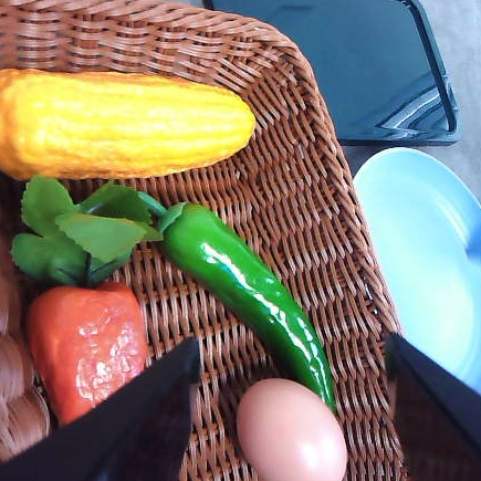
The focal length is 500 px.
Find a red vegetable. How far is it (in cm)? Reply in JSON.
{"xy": [84, 332], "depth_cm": 18.3}
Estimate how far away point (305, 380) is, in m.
0.26
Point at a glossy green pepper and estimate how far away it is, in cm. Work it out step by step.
Location: (200, 243)
Opposite edges: (167, 212), (329, 367)
Size in the image = sqrt((329 - 167)^2 + (367 - 212)^2) = 224 px
Actual size: about 11.6 cm
Distance from the camera = focal length * actual size / size in the image = 500 * 11.6 / 224 = 25.9 cm
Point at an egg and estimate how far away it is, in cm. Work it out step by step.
Location: (291, 437)
Opposite edges: (238, 435), (343, 435)
Size in the image = 343 - 238 = 105 px
Actual size: about 5.0 cm
Distance from the camera = focal length * actual size / size in the image = 500 * 5.0 / 105 = 23.8 cm
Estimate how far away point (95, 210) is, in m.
0.20
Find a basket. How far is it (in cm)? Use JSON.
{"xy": [283, 191], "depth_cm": 29.2}
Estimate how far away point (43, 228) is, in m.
0.18
